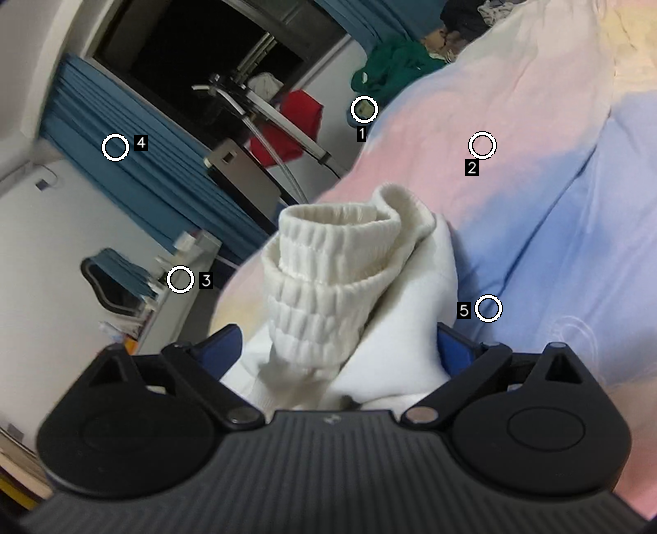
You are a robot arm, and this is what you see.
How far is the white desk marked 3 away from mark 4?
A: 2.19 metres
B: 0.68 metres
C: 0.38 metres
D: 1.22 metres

D: 1.22 metres

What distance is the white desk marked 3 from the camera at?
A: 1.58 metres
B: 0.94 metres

A: 1.58 metres

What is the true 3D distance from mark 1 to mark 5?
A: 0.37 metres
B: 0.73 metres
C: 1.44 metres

C: 1.44 metres

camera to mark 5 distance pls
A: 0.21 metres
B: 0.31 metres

A: 0.21 metres

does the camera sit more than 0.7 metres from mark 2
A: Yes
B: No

B: No

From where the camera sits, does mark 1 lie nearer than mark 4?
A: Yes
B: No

A: Yes

